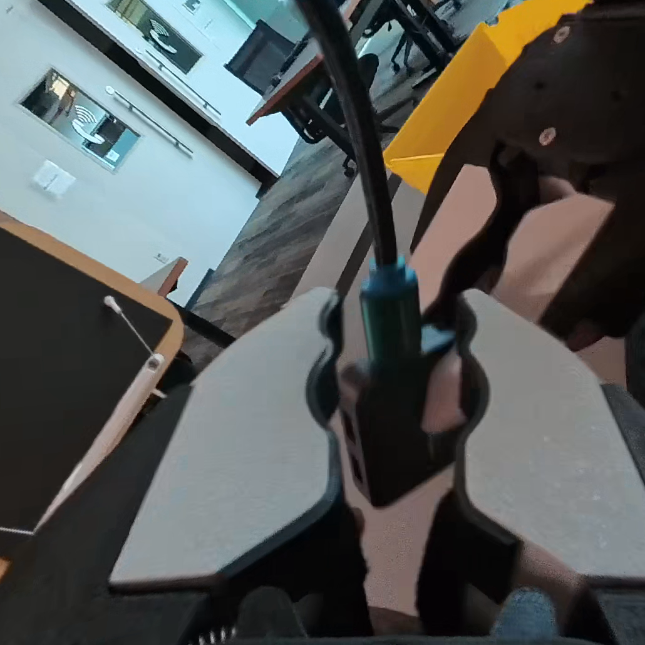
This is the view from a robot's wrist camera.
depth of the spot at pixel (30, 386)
58.5 cm, roughly.
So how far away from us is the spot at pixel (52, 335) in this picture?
60.1 cm.
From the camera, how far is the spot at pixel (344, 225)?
Its depth is about 88.2 cm.
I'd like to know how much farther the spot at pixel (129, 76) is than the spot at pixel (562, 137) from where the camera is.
481.4 cm behind.
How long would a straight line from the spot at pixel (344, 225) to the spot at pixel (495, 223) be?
approx 72.9 cm
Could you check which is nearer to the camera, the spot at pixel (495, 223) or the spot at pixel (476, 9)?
The spot at pixel (495, 223) is the nearer one.
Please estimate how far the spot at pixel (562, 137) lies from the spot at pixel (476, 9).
About 404.1 cm, straight-line.
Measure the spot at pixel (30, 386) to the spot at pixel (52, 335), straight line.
About 5.6 cm.
